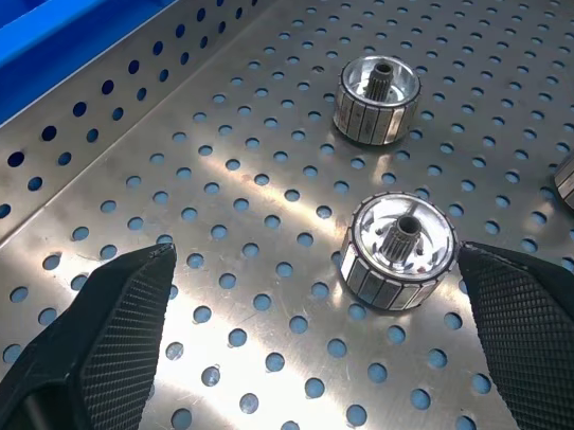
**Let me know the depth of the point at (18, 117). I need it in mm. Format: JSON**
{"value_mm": 149}

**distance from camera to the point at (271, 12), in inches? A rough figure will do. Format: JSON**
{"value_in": 11}

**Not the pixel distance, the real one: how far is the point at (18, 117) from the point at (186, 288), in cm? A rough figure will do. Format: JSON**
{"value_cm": 9}

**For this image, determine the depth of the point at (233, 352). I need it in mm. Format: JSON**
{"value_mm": 157}

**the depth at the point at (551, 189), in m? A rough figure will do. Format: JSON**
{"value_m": 0.21}

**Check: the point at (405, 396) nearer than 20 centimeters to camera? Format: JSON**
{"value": true}

